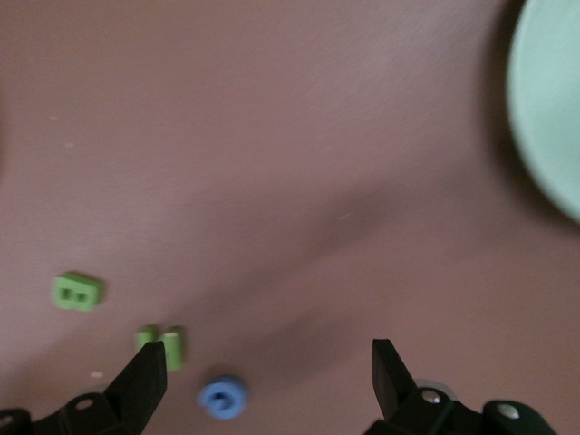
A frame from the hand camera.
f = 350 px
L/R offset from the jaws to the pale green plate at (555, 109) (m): right by 0.17
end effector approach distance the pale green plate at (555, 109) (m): 0.05
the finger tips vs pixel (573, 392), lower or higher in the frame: higher
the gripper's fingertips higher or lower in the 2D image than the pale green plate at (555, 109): lower
